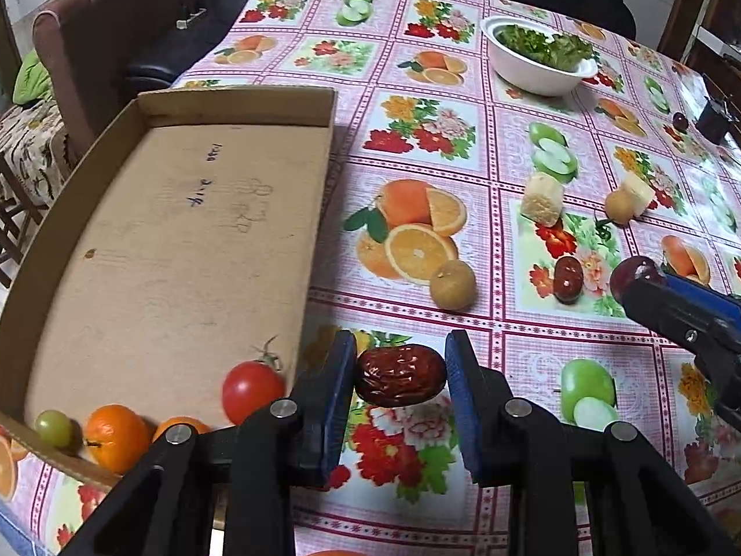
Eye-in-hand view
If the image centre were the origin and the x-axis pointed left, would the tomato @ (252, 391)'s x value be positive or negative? Positive.
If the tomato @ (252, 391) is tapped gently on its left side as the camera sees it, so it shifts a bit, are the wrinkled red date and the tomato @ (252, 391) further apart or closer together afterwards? Closer together.
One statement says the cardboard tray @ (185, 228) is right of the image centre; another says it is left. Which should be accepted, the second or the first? The second.
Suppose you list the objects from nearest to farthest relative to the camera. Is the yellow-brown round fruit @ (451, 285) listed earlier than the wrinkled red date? No.
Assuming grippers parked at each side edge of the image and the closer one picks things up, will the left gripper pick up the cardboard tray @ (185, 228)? Yes.
